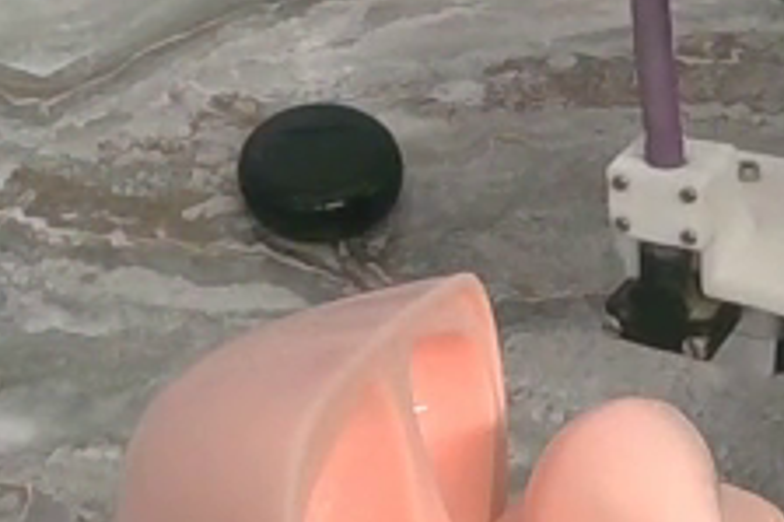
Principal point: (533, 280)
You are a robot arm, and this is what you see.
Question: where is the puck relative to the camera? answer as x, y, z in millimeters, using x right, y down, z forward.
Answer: [-63, -32, 405]

